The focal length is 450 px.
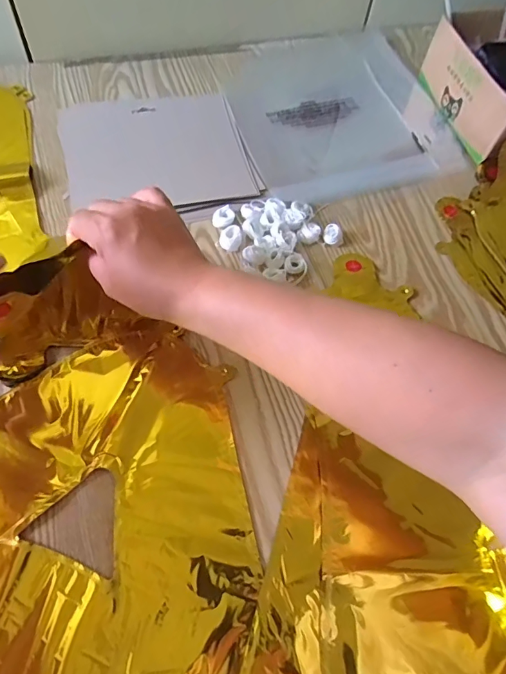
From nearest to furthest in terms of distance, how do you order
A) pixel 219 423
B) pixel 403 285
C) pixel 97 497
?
1. pixel 97 497
2. pixel 219 423
3. pixel 403 285

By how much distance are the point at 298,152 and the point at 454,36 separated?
22.6 cm

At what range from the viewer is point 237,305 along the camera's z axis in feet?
0.945

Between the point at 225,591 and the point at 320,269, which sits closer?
the point at 225,591

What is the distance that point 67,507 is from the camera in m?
0.316

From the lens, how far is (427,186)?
21.25 inches

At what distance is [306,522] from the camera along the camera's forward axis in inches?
12.95

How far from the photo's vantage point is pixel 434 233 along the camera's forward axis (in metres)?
0.502

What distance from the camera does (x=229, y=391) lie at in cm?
37.7

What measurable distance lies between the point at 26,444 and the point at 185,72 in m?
0.515

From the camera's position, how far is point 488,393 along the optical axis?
0.744ft

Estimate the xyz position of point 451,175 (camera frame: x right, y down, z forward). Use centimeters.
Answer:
(22.6, -18.2, 55.3)

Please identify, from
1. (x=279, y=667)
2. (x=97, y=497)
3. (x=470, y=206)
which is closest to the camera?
(x=279, y=667)

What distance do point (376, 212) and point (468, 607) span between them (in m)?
0.385

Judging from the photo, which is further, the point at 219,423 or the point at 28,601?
the point at 219,423

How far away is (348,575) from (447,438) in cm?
14.4

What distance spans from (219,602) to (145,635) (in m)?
0.054

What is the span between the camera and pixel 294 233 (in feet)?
1.526

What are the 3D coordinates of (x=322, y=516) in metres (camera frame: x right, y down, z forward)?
(0.053, 0.137, 0.333)

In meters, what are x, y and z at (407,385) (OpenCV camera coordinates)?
(0.079, 0.026, 0.234)

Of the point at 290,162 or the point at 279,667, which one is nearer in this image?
the point at 279,667

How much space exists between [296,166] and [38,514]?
441mm

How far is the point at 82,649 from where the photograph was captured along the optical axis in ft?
0.881
